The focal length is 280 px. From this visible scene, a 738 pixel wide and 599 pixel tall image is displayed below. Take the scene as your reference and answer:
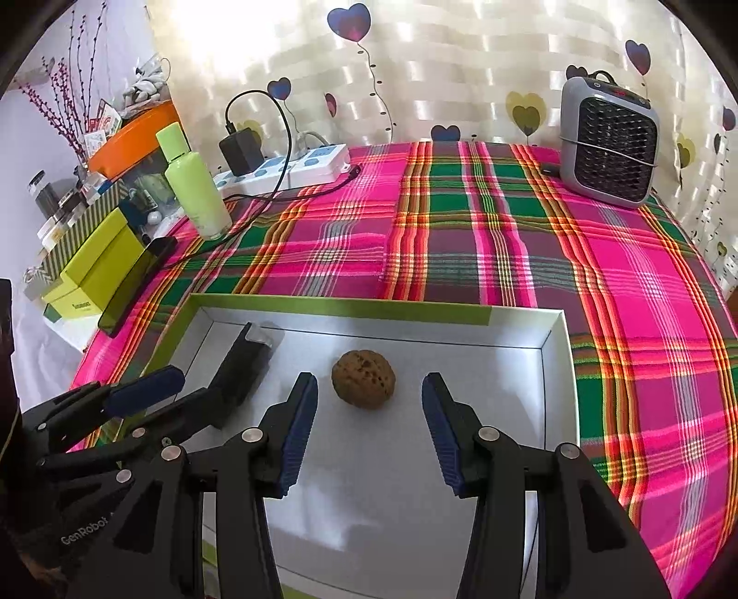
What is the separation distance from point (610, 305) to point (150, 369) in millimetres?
318

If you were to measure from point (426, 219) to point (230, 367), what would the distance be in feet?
0.630

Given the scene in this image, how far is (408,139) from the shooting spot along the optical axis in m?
0.381

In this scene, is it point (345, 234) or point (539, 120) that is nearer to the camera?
point (345, 234)

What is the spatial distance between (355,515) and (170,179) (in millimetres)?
347

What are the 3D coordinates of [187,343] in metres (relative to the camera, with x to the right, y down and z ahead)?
(-0.135, 0.026, 0.181)

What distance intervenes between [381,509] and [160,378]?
14.0cm

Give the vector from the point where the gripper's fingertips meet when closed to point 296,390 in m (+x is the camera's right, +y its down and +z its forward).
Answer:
(-0.028, -0.006, -0.027)

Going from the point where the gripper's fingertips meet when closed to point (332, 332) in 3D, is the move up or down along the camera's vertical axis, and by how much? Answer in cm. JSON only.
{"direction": "up", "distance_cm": 2.2}

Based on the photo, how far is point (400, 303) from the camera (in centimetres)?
13.8

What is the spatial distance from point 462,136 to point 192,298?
0.411 meters

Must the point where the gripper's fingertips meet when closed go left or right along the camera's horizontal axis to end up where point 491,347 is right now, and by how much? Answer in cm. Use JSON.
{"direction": "right", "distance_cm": 6.8}

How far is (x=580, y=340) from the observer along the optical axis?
5.33 inches

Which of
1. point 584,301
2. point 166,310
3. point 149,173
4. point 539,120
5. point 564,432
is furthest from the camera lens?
point 149,173

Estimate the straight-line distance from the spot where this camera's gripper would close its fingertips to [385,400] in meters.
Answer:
0.011

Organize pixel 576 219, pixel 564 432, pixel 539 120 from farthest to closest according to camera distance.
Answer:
1. pixel 539 120
2. pixel 576 219
3. pixel 564 432

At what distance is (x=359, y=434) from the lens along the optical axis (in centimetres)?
13.4

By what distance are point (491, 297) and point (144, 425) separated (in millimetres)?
204

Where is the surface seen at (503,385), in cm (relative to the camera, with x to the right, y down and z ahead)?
(7.1, 4.0, 13.3)

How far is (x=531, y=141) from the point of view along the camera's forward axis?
0.331 meters

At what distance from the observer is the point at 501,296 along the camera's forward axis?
6.66 inches

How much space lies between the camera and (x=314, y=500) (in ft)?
0.380

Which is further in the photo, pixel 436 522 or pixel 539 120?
pixel 539 120

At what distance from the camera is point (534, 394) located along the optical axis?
125 millimetres

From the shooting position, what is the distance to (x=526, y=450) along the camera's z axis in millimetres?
68

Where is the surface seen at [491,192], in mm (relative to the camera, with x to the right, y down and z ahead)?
(124, -116, 247)

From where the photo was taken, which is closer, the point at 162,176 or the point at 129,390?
the point at 129,390
